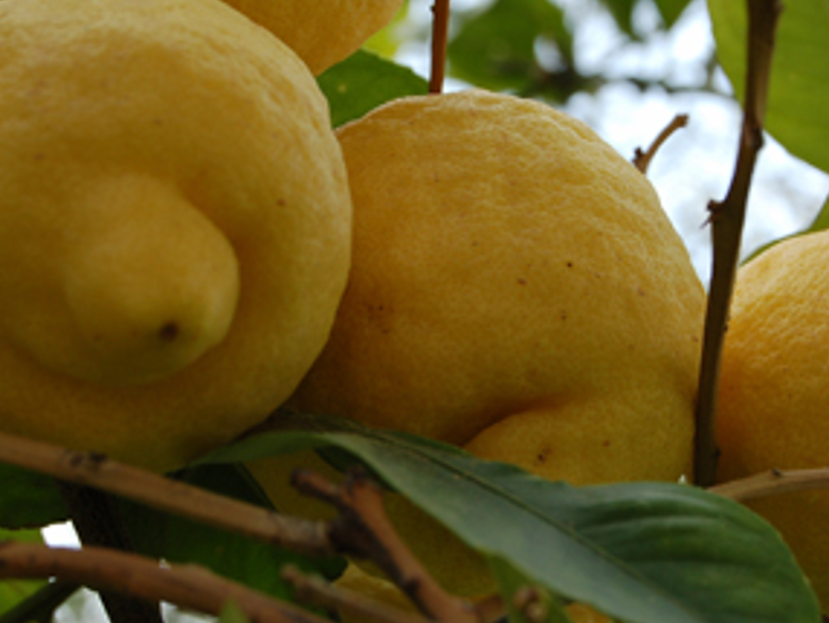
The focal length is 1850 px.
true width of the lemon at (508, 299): 6.5 cm
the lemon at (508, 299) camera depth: 28.5 cm
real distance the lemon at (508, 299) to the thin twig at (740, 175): 4.5 cm
